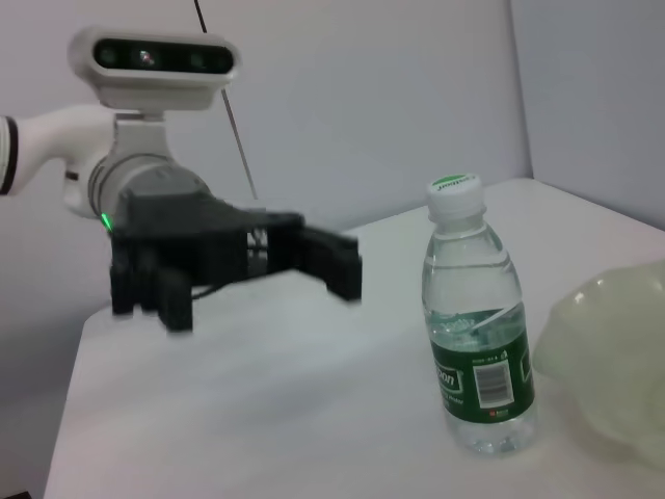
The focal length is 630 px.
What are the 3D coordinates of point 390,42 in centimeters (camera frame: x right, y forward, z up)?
(6.0, 74.8, 24.7)

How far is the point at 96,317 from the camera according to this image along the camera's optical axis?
2.445 feet

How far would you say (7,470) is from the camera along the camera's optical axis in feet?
2.733

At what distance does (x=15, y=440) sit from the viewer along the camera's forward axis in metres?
0.820

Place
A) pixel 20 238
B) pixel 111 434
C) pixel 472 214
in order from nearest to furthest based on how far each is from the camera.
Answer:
pixel 472 214 → pixel 111 434 → pixel 20 238

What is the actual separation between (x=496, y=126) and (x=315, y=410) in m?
0.488

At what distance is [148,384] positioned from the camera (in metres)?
0.579

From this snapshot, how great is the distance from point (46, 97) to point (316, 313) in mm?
377

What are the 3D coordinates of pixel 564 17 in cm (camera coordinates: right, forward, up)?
(23.8, 67.3, 24.8)

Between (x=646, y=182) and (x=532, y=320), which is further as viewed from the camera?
(x=646, y=182)

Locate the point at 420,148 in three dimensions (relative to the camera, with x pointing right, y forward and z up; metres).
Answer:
(0.103, 0.806, 0.132)

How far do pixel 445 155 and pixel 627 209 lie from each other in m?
0.234

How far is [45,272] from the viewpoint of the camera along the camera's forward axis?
75.1 cm

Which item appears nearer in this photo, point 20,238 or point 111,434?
point 111,434

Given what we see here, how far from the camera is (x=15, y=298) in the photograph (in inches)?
29.64

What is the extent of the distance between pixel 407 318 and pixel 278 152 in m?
0.294

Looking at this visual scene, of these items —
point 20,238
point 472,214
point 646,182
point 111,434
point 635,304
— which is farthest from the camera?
point 20,238

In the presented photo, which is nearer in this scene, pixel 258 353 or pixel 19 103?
pixel 258 353

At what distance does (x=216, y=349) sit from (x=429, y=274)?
0.299 m

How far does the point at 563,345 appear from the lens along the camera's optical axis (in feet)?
1.378

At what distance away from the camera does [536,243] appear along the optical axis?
0.662 meters

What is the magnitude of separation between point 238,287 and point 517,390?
1.373 ft

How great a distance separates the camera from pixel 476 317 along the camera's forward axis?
1.199 ft
